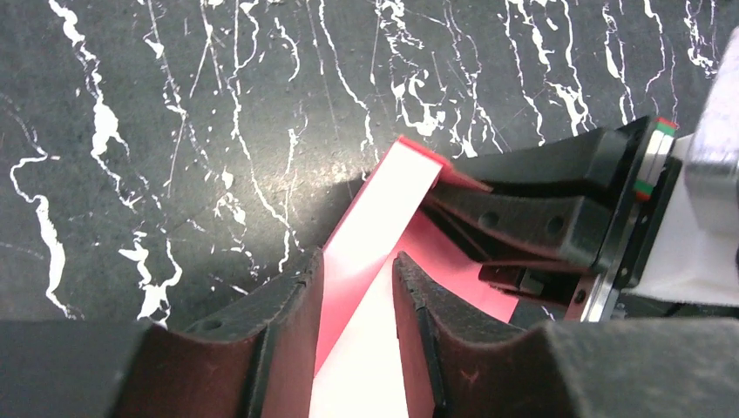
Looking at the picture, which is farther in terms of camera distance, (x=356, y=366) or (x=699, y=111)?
(x=699, y=111)

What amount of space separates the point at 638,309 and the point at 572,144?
0.242 feet

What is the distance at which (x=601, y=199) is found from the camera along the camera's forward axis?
13.4cm

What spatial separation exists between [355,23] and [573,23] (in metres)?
0.185

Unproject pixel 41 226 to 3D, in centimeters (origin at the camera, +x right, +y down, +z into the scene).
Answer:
(-16.3, 0.7, 18.9)

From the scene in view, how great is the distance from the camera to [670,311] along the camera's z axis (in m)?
0.149

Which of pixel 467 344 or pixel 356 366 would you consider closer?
pixel 467 344

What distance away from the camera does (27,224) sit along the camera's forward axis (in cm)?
18.7

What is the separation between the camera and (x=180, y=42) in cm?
21.3

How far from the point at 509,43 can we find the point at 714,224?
0.748 feet

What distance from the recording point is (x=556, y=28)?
294 mm

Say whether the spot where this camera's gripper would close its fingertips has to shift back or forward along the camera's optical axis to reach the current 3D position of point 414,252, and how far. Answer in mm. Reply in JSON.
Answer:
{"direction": "forward", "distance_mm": 82}

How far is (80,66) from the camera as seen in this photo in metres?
0.198

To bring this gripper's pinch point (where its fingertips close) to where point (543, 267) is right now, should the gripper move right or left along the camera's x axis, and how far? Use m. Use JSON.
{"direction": "right", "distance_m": 0.077}

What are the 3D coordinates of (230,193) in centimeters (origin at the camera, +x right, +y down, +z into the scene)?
(-7.6, -1.1, 21.6)

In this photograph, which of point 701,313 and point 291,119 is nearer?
point 701,313

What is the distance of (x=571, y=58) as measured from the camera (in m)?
0.296

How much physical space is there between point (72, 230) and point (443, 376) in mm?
209

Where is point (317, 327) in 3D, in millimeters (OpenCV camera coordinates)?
(-16, 42, 138)

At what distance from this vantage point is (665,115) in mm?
323

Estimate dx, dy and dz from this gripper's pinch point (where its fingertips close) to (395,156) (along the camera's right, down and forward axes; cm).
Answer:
(1.6, -4.2, 1.3)

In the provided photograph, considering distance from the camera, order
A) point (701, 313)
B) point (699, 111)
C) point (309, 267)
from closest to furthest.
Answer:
1. point (309, 267)
2. point (701, 313)
3. point (699, 111)

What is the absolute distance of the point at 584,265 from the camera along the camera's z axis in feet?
0.412

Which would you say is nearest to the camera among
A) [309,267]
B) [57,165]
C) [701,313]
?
[309,267]

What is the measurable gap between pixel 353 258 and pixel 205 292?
105 millimetres

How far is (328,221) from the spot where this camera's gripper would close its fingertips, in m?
0.085

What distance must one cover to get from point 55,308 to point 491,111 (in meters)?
0.288
